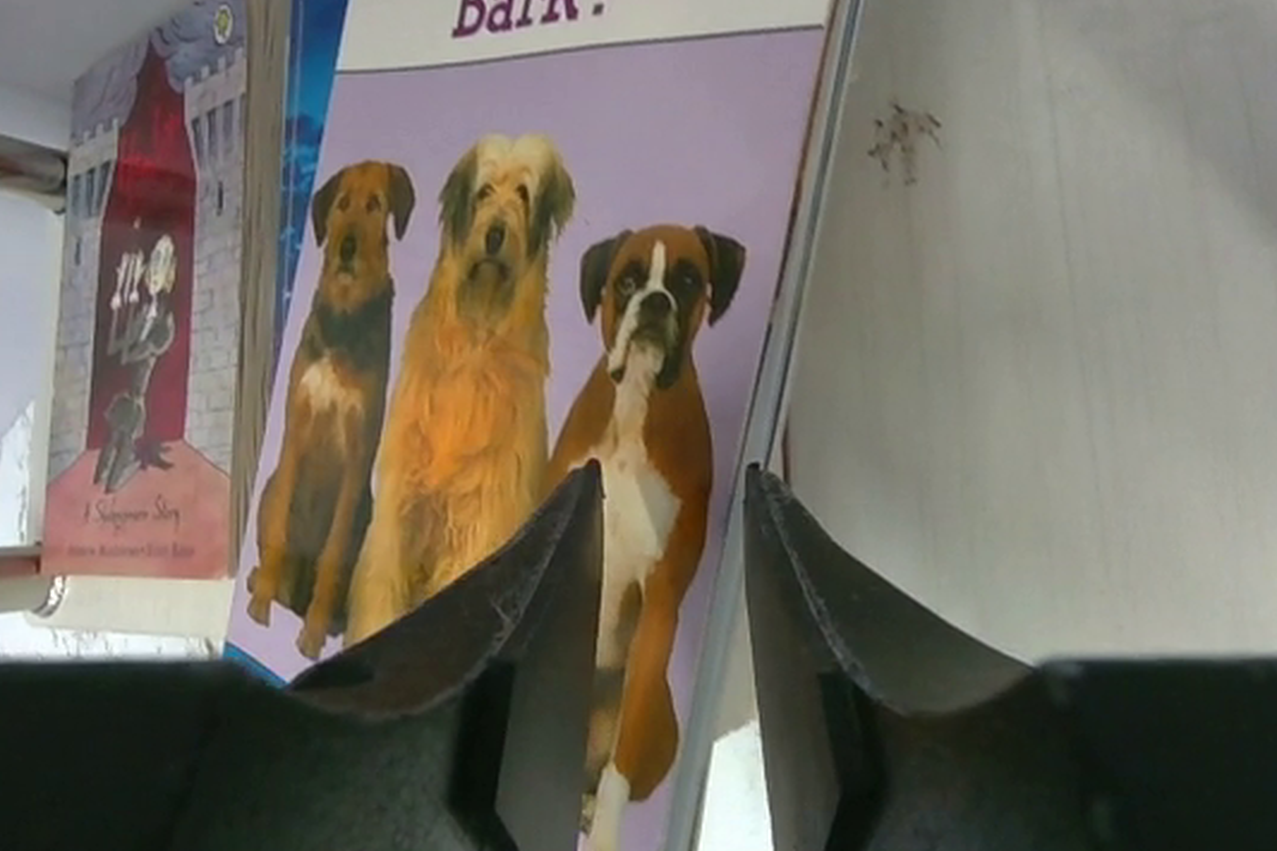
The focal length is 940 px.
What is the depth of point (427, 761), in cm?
4.7
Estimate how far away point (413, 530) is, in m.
0.203
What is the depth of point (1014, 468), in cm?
17.4
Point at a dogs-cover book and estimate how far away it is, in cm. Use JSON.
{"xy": [147, 343], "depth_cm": 32.2}
